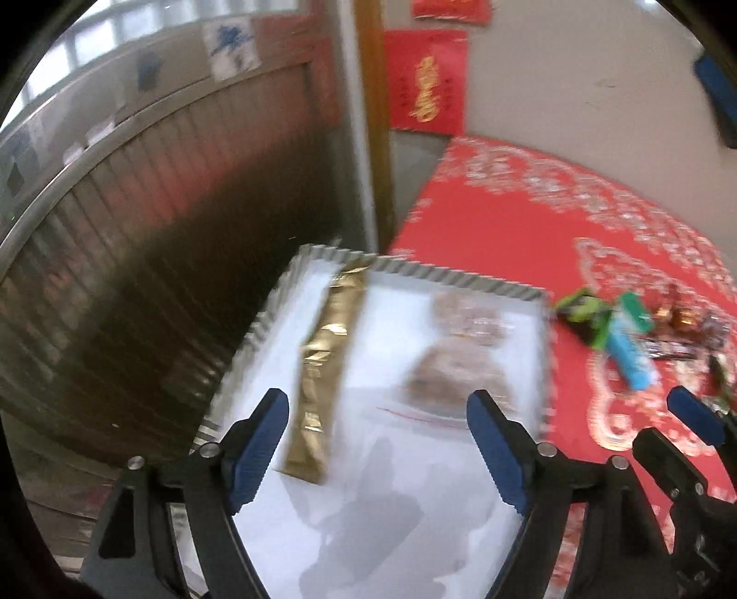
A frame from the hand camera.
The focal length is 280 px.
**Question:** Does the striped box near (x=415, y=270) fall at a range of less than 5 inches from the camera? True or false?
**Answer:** false

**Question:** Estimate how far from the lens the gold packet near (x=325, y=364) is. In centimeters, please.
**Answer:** 20.0

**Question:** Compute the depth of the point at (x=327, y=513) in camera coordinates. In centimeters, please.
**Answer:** 15.8

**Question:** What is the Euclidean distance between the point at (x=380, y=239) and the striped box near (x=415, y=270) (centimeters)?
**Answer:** 57.1

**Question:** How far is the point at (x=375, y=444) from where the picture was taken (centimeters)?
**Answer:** 18.5

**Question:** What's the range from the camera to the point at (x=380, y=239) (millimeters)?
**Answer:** 779

